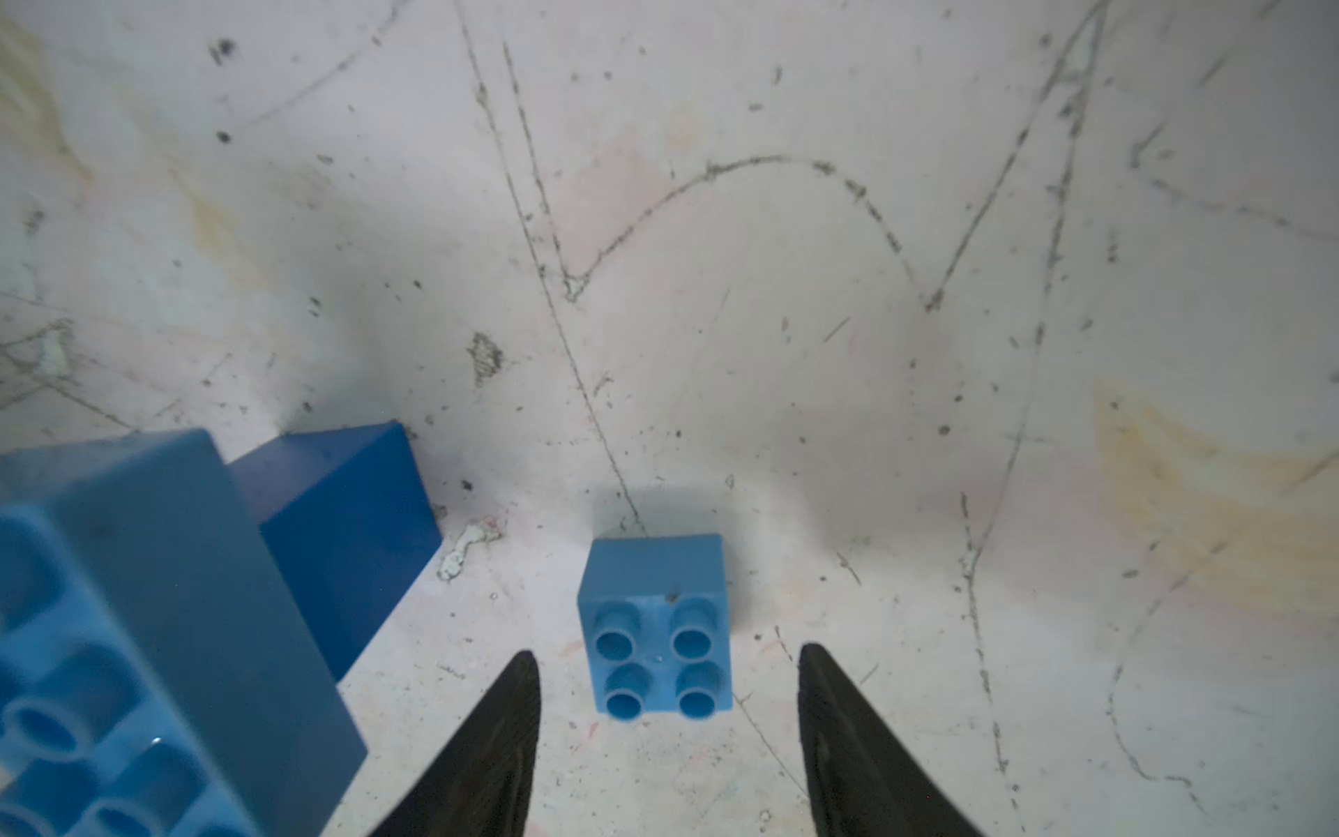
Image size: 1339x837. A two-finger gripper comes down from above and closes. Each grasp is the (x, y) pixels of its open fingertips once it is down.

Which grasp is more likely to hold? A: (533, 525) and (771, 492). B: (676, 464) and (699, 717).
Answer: B

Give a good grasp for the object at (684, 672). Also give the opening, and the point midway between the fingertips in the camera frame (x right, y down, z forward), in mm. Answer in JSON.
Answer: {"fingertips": [[552, 612], [773, 601]], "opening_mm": 55, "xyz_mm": [-1, 45, 115]}

